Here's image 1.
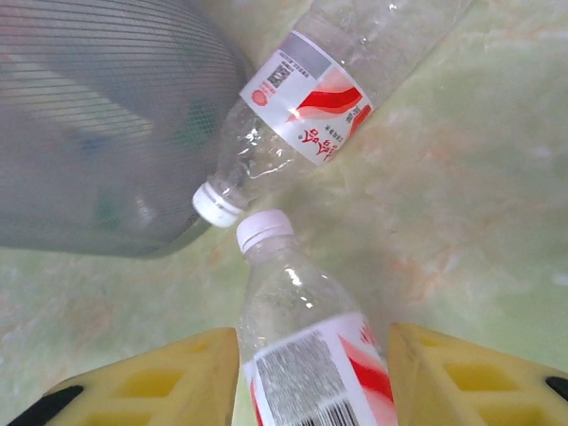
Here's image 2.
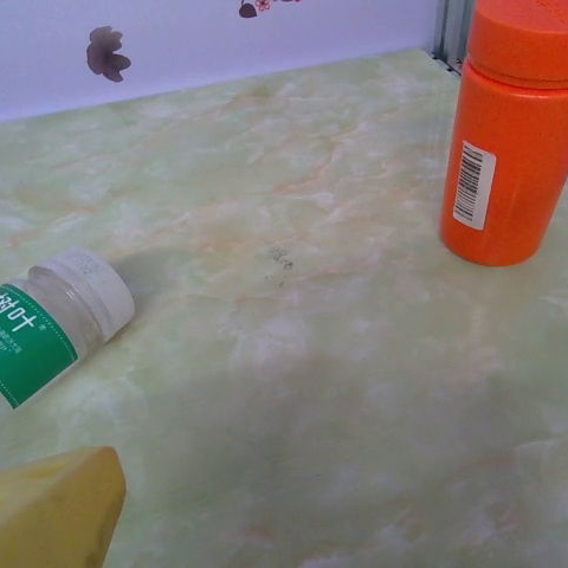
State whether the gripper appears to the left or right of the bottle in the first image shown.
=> left
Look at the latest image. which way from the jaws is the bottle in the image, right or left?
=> right
